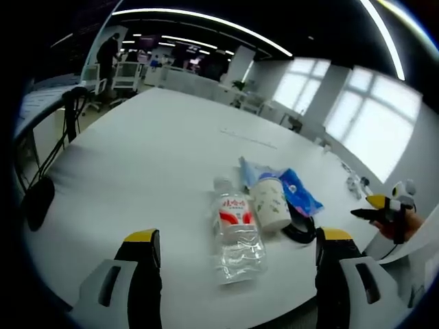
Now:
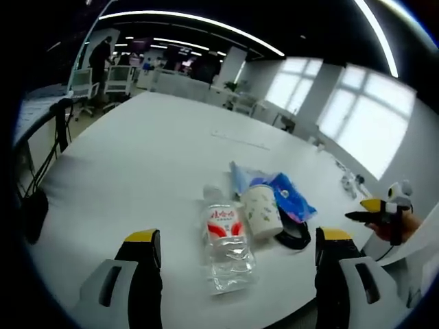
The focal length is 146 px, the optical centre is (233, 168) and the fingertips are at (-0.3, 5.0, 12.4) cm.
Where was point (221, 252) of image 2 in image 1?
[232, 240]
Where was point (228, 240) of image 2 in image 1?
[239, 227]
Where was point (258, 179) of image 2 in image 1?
[267, 174]
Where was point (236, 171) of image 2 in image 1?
[246, 166]
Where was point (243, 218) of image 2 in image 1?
[253, 210]
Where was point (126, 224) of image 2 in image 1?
[134, 215]
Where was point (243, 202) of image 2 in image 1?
[252, 195]
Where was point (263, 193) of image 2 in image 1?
[272, 186]
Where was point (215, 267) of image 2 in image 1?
[225, 256]
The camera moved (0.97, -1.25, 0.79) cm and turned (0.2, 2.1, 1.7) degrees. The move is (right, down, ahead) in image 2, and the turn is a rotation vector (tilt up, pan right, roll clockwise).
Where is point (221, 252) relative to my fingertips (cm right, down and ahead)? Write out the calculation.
Same point in image 1: (232, 240)
Lens distortion: too large to triangulate
Depth by eye ≈ 14.8 cm
Right of the camera ≈ -1.3 cm
Down from the camera ≈ 9.6 cm
Offset = (right, down, depth) − fingertips = (-1.3, 9.6, 14.8) − (-0.3, 5.0, 12.4) = (-1.0, 4.6, 2.4) cm
If I closed now, would that point be between the fingertips? no
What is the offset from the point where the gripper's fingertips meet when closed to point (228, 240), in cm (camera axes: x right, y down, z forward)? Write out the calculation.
Same point in image 1: (239, 227)
Lens distortion: too large to triangulate
Depth by eye ≈ 15.7 cm
Right of the camera ≈ -0.7 cm
Down from the camera ≈ 8.4 cm
Offset = (right, down, depth) − fingertips = (-0.7, 8.4, 15.7) − (-0.3, 5.0, 12.4) = (-0.4, 3.4, 3.3) cm
If I closed now, would that point be between the fingertips? no
